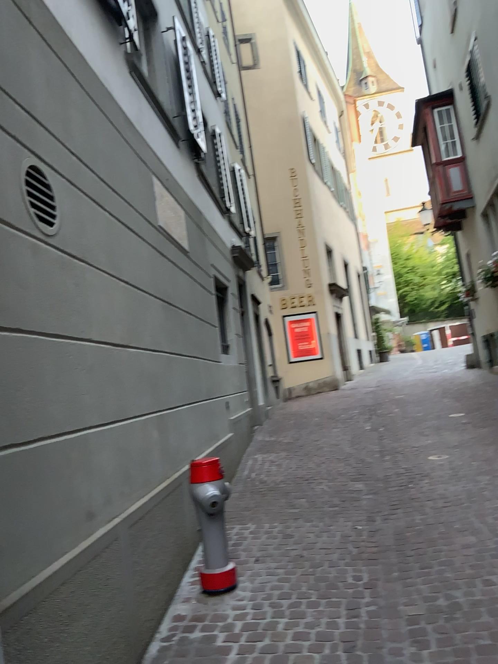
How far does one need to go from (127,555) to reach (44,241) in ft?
4.99

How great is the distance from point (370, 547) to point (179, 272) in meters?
2.73

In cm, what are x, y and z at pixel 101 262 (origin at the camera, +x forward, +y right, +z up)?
(308, -83, 38)

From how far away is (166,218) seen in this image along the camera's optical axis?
4.78m

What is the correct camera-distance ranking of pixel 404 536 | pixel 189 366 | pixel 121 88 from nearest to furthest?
pixel 404 536, pixel 121 88, pixel 189 366

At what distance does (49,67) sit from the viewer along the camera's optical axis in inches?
109

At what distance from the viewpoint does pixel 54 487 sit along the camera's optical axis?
2.13m

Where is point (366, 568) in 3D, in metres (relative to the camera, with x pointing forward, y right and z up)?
(3.37, 0.70, -1.45)

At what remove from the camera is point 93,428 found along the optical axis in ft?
8.48

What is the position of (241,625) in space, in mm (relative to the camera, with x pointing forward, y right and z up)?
(2867, -45, -1524)

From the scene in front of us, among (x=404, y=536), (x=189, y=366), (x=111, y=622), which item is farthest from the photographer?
(x=189, y=366)

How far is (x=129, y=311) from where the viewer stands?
3434mm

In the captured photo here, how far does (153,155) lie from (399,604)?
3740 millimetres

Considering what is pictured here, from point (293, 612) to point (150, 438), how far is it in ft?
4.22

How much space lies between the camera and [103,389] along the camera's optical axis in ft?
9.19

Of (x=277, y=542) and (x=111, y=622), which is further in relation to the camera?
(x=277, y=542)

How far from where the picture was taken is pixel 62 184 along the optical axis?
2.70 metres

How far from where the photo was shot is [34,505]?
6.44 feet

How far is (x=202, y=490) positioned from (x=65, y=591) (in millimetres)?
1322

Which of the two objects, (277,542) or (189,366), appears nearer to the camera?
(277,542)

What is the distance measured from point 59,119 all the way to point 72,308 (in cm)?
100

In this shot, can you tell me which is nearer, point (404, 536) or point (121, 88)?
point (404, 536)

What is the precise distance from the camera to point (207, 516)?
3314mm
